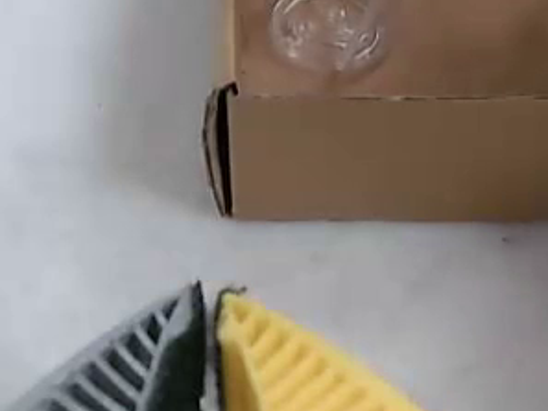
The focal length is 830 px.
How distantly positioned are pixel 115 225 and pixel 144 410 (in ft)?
0.481

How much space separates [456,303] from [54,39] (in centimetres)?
15.9

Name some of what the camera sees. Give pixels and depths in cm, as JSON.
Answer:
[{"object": "box", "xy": [506, 153], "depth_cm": 22.0}]

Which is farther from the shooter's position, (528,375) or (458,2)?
(458,2)

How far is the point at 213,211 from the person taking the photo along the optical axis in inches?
9.68

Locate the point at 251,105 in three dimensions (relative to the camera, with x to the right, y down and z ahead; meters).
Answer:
(-0.005, -0.024, 0.202)

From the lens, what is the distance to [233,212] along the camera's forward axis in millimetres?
240

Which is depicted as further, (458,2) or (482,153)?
(458,2)

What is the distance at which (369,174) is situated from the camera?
0.743ft

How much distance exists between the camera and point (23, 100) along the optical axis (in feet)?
0.878

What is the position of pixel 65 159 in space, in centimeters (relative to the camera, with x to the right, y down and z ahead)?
(-6.4, -1.4, 25.5)

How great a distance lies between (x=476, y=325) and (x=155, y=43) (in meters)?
0.140

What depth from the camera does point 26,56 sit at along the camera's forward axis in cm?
27.8

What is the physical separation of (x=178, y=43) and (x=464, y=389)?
146mm

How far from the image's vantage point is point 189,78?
273mm

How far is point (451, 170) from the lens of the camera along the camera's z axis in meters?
0.226

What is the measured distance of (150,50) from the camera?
28.0cm
